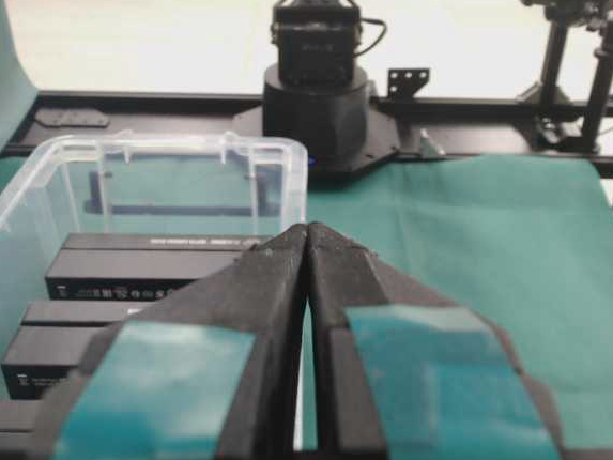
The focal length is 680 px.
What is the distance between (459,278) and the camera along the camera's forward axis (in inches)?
25.15

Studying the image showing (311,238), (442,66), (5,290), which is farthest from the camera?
(442,66)

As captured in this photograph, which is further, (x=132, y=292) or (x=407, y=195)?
(x=407, y=195)

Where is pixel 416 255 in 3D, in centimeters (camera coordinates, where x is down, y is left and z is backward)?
(2.5, -10.8, -67.3)

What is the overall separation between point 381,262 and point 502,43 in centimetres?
324.2

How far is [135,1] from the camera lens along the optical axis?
150.64 inches

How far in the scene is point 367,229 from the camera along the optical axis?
0.713 m

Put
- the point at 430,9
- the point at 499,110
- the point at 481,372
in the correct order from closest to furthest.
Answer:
the point at 481,372 → the point at 499,110 → the point at 430,9

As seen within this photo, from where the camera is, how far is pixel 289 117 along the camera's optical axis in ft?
2.392

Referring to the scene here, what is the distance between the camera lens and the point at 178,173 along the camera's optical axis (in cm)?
52.4

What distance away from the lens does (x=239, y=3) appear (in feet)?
12.531

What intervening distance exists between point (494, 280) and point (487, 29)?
9.636 feet

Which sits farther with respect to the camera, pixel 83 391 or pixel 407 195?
pixel 407 195

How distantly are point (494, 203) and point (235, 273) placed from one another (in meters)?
0.668

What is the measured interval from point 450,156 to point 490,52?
238.6 cm

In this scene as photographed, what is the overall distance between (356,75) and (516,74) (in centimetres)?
224.0

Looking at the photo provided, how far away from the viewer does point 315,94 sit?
706mm

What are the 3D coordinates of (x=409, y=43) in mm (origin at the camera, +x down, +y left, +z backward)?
(-852, -469, -3100)

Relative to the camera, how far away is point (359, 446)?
80mm

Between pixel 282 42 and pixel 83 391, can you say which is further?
pixel 282 42

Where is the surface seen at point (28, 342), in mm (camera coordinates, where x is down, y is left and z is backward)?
(65, 160, -391)

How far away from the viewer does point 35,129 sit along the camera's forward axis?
2.714ft

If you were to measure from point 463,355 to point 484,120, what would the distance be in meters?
0.851
